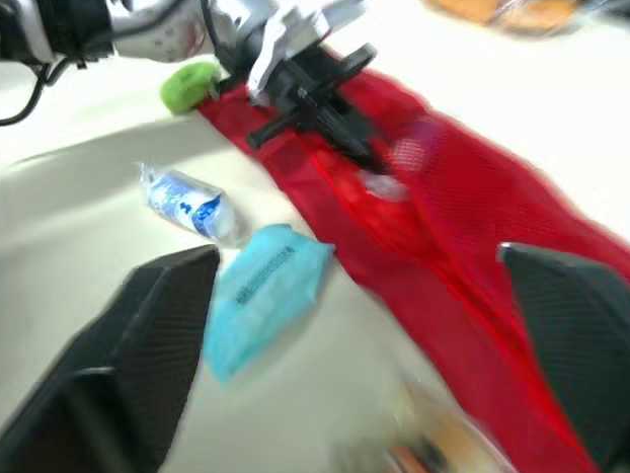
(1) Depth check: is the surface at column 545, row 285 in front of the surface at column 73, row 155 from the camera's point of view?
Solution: yep
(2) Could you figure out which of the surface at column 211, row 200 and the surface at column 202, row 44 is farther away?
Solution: the surface at column 202, row 44
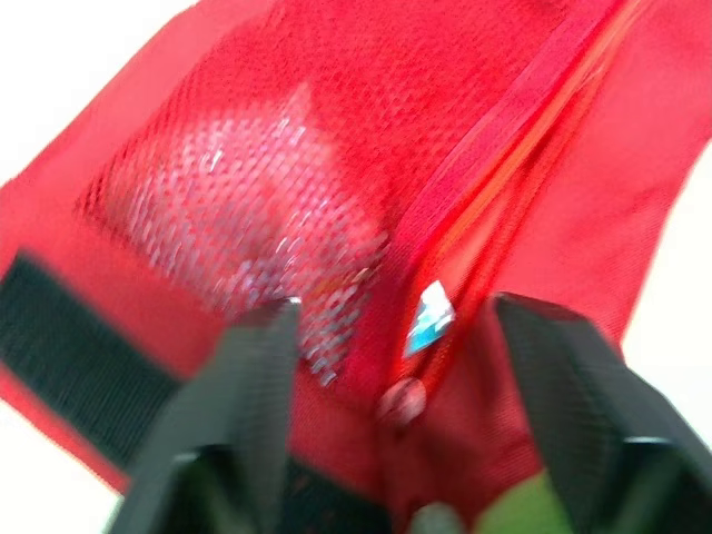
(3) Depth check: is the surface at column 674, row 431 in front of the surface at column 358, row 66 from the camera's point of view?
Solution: yep
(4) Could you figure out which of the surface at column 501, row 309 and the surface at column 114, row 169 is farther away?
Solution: the surface at column 114, row 169
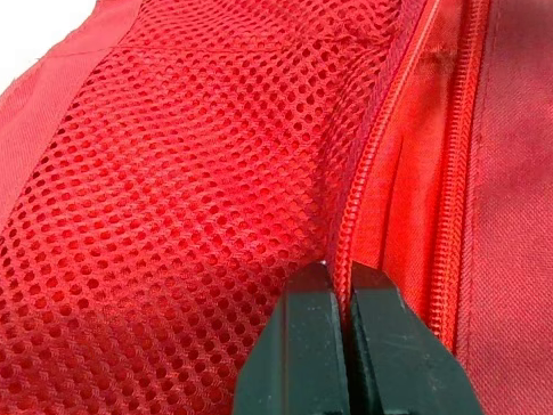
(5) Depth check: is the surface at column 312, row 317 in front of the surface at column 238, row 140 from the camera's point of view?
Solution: yep
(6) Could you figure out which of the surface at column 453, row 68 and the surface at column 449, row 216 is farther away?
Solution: the surface at column 453, row 68
